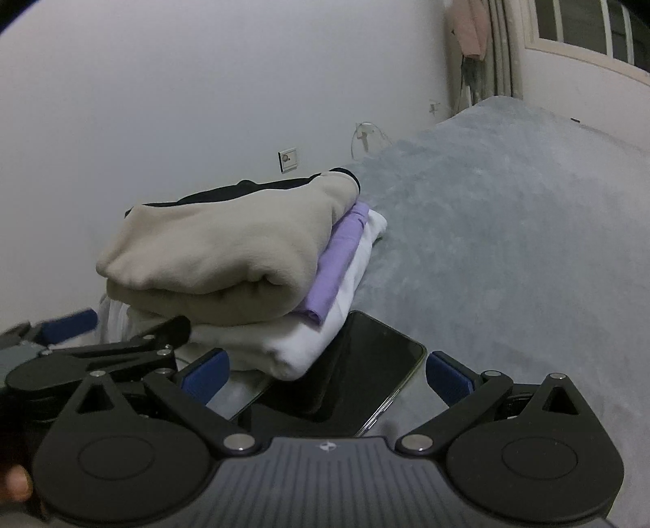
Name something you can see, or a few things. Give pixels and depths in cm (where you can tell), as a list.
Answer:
- bed cover (507, 227): 32.1 cm
- black phone (358, 365): 21.4 cm
- beige garment (228, 243)

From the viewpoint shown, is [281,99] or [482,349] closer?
[482,349]

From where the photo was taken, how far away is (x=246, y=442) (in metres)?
0.057

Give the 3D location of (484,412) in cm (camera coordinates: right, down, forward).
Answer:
(4.0, 3.3, 6.5)

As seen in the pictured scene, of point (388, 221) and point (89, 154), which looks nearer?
point (388, 221)

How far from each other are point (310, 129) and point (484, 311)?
4.099 ft

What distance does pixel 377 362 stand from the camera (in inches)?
8.35

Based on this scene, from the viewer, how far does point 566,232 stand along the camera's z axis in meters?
0.301

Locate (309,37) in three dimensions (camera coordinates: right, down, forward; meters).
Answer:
(-0.080, -1.084, 1.003)

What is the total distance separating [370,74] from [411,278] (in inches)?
61.56

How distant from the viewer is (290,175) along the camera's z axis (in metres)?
1.257

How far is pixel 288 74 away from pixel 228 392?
1.260 metres

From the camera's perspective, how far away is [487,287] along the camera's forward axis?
0.251m

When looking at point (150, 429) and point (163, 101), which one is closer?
point (150, 429)

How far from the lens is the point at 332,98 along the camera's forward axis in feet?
4.068

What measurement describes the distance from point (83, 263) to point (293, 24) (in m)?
1.238

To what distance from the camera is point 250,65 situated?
903mm

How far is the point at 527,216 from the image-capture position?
33.7cm
